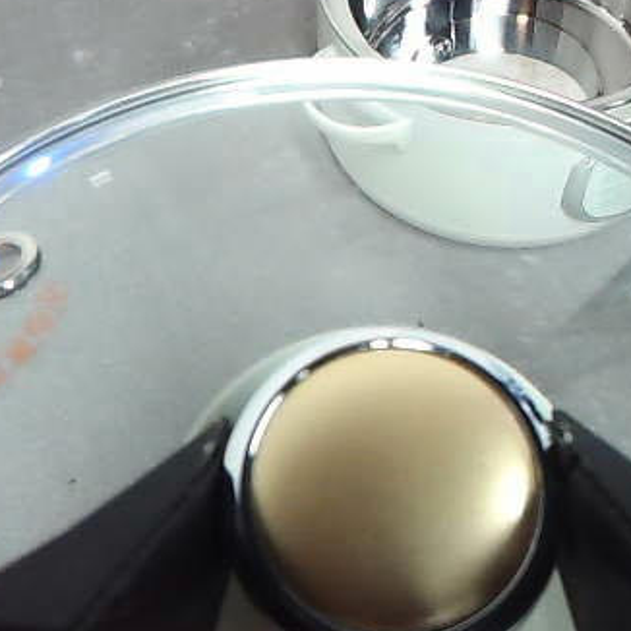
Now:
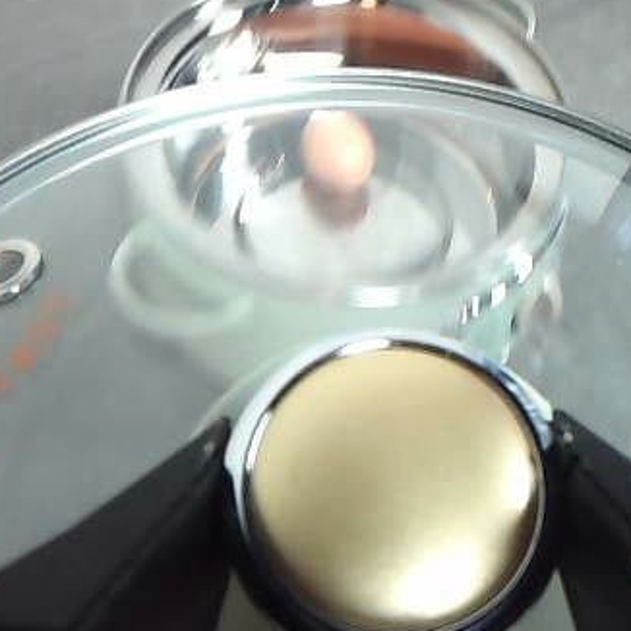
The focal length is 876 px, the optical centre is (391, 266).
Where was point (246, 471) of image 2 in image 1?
moved
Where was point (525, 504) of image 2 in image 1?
moved
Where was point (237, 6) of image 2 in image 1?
out of view
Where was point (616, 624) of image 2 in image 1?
on the gripper
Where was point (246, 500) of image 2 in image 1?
moved
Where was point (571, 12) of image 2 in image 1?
out of view
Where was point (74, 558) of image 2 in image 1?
on the gripper
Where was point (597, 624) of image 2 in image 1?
on the gripper
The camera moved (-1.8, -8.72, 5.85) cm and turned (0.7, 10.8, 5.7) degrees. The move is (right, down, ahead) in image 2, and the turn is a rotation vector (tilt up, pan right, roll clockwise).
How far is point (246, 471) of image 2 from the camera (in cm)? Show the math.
In image 1: it moved, so can't triangulate
Estimated depth ≈ 10.8 cm
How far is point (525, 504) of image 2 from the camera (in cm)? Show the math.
In image 1: it moved, so can't triangulate
Estimated depth ≈ 10.6 cm
